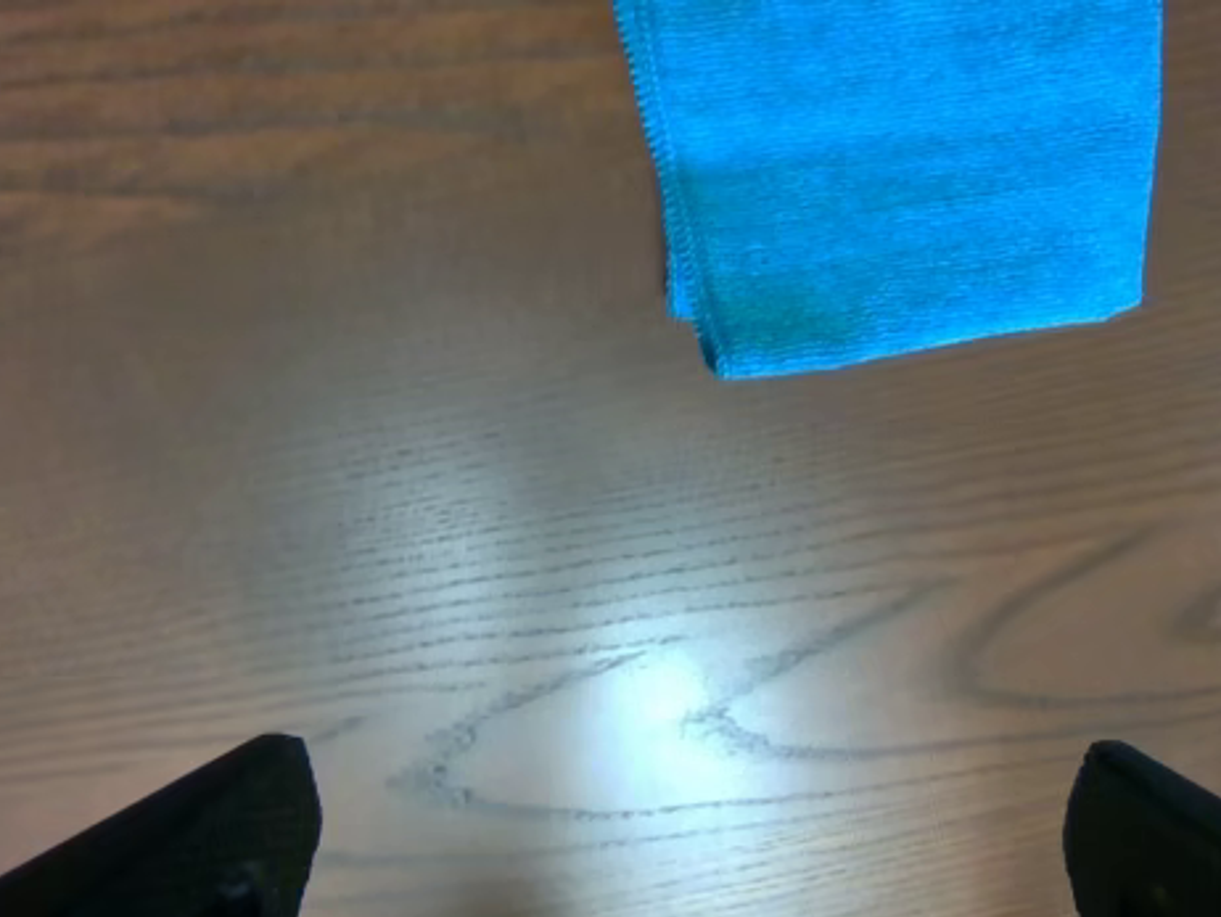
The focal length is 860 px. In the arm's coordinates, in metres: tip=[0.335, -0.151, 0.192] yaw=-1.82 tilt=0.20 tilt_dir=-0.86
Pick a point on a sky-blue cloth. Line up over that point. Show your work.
Sky-blue cloth: at (902, 144)
Spot straight below the gripper: (611, 404)
Offset right in the picture ≈ 0.086 m
Offset up in the picture ≈ 0.082 m
Picture right, in the arm's axes = (cos(yaw), sin(yaw)) = (cos(-1.82), sin(-1.82)) = (-0.247, -0.969)
Picture up, in the arm's axes = (-sin(yaw), cos(yaw)) = (0.969, -0.247)
Move = offset right × picture right + offset up × picture up = 0.086 × (-0.247, -0.969) + 0.082 × (0.969, -0.247) = (0.058, -0.104) m
Target = tip + move = (0.335, -0.151) + (0.058, -0.104) = (0.393, -0.255) m
Distance to move = √(0.058² + (-0.104)²) = 0.119 m
Lined up before the move (within 0.02 m)? 0.119 ≥ 0.02, so no
